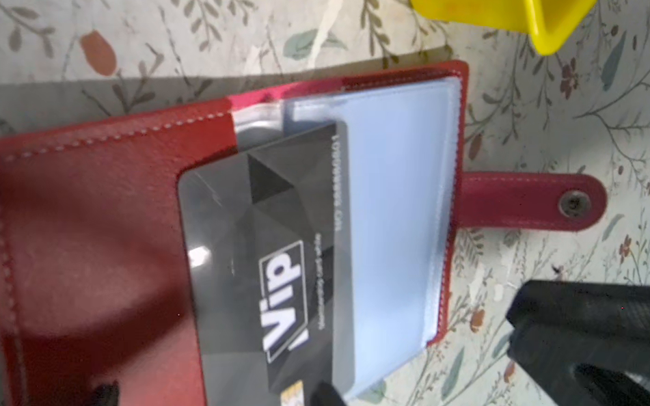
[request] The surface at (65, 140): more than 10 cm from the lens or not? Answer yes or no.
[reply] No.
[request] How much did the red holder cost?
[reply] I can't tell from the photo.
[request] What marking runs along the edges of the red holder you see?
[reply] A line of stitching runs along its edges.
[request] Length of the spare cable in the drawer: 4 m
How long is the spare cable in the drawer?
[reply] 4 m
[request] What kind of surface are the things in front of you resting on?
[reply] They are on a pale surface printed with leaves and plant sprigs.
